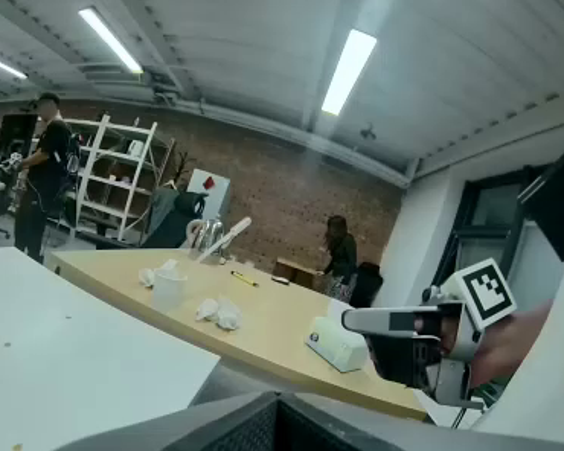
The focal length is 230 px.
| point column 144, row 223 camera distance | 339.2 cm |
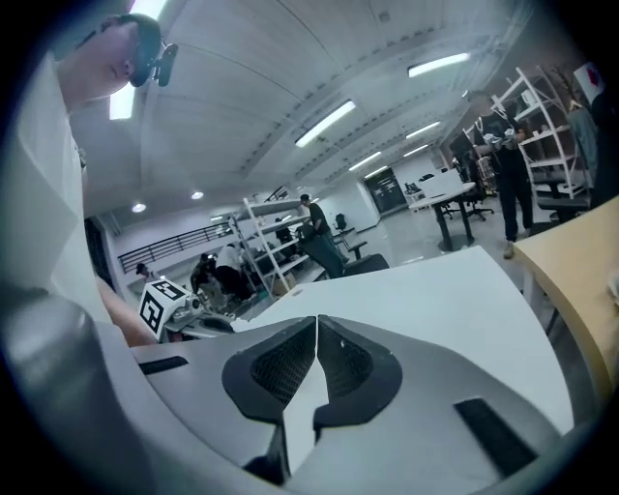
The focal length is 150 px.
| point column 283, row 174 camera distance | 392.2 cm |
